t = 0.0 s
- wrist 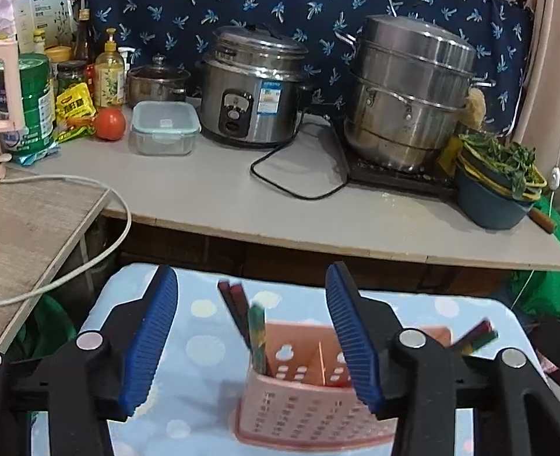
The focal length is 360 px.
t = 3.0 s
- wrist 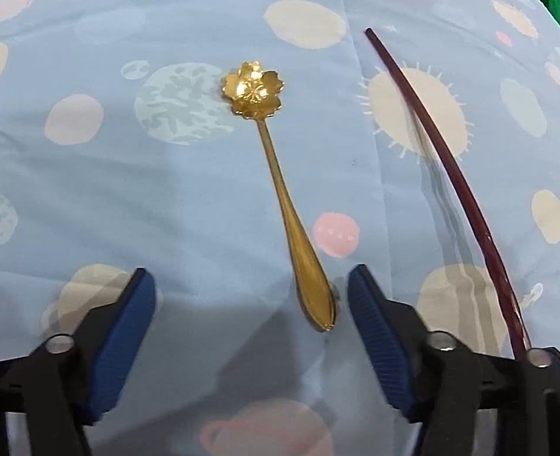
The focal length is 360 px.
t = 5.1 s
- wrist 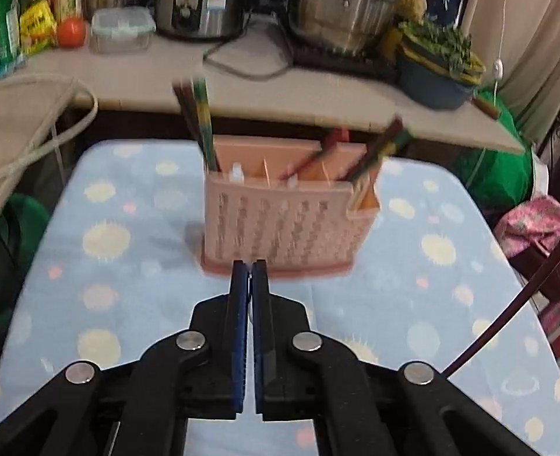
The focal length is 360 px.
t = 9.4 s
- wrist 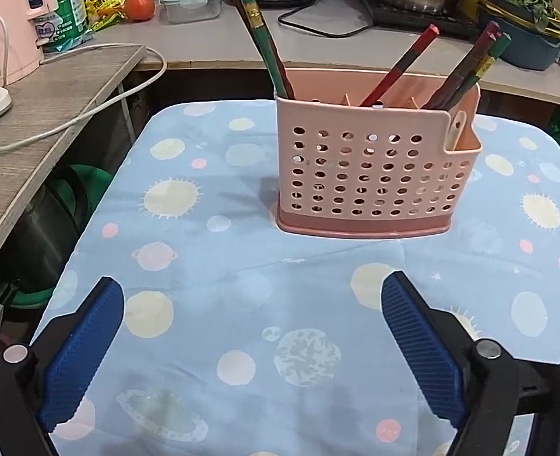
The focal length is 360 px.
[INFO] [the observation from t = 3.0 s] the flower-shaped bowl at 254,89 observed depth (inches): 6.0
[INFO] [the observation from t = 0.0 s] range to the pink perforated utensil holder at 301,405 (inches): 10.7
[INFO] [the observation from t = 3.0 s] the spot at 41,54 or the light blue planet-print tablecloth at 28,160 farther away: spot at 41,54
